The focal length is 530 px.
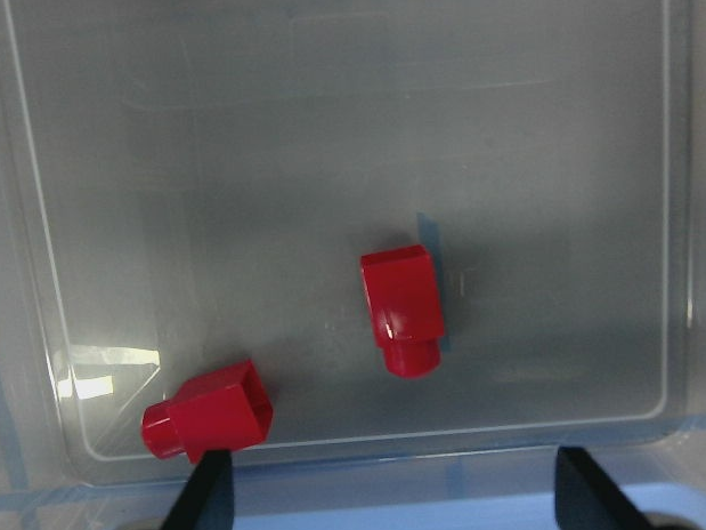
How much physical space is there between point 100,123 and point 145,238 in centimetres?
5.8

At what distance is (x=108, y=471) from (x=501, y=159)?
260mm

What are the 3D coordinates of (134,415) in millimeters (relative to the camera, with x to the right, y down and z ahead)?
(-115, 79, 277)

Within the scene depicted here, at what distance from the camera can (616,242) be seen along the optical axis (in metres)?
0.26

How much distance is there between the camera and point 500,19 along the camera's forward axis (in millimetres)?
246

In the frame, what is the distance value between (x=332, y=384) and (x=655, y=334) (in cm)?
16.8

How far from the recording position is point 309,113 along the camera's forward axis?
25.3 cm

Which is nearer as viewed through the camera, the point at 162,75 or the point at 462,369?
the point at 162,75

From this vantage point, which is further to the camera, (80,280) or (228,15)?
(80,280)

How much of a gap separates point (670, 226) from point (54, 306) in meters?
0.31

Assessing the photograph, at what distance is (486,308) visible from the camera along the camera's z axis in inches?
10.59

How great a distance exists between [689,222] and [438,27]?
15.6cm

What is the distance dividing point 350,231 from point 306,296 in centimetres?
4.0

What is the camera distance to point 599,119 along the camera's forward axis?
253 millimetres

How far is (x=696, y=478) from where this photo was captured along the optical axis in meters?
0.25

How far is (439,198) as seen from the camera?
26.0cm

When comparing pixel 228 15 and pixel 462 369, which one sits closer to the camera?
pixel 228 15

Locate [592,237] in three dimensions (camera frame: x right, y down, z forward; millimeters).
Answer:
(120, -14, 262)

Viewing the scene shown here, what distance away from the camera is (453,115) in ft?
0.83

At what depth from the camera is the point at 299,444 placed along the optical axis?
0.28m

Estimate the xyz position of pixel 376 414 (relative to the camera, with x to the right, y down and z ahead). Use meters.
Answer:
(0.013, 0.078, 0.277)
